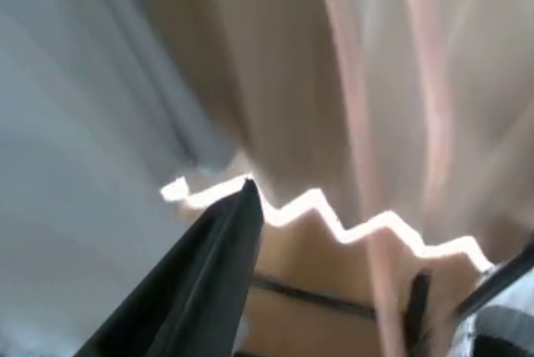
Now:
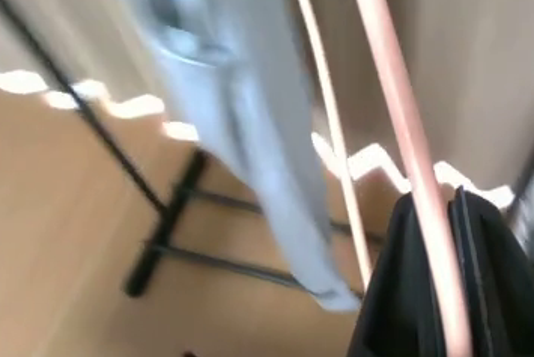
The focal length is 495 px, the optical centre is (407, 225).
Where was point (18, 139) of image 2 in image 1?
out of view
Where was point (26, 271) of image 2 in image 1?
out of view
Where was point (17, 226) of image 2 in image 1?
out of view
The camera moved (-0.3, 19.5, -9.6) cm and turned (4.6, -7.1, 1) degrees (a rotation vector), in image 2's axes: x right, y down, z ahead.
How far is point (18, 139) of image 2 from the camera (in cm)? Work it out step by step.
In image 1: out of view, so can't triangulate
Depth by eye ≈ 114.8 cm
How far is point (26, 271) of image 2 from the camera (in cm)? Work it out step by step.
In image 1: out of view, so can't triangulate
Depth by eye ≈ 104.9 cm
